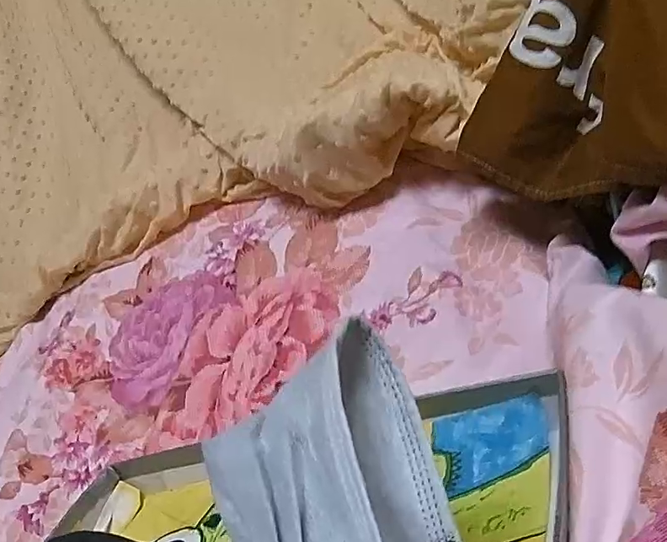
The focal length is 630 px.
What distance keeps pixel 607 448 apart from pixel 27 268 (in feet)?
2.09

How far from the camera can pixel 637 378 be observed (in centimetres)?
25.2

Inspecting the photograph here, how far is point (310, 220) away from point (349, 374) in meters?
0.38

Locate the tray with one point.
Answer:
(557, 462)

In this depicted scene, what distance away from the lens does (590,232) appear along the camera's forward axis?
43.3 centimetres

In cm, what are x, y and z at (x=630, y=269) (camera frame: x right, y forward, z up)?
(19.4, 38.1, 0.8)

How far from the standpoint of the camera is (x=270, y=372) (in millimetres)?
468

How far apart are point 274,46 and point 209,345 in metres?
0.36

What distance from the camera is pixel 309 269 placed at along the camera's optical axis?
1.683ft

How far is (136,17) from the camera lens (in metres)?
0.75

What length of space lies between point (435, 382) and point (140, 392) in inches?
10.58

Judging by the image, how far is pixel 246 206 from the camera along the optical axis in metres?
0.60

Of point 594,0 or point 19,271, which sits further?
point 19,271

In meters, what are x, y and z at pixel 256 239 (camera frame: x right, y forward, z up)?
(-0.069, 0.566, 0.029)

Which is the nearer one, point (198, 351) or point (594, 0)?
point (594, 0)

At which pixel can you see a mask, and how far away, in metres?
[330,496], 0.164 metres

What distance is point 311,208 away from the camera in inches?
21.96

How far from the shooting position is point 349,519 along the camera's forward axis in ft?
0.51

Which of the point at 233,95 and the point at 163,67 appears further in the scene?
the point at 163,67
